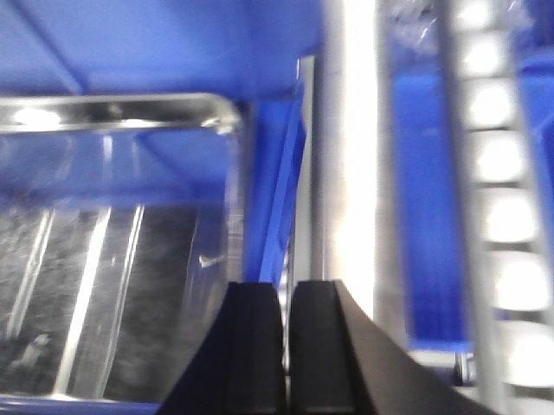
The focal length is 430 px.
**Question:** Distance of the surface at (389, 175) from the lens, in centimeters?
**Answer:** roughly 22.6 cm

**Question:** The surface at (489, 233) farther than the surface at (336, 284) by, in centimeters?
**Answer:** roughly 10.7 cm

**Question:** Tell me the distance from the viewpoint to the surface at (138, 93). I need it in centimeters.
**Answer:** roughly 27.9 cm

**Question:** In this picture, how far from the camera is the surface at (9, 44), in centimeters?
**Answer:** roughly 24.3 cm

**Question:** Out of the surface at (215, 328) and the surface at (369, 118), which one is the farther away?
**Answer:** the surface at (369, 118)

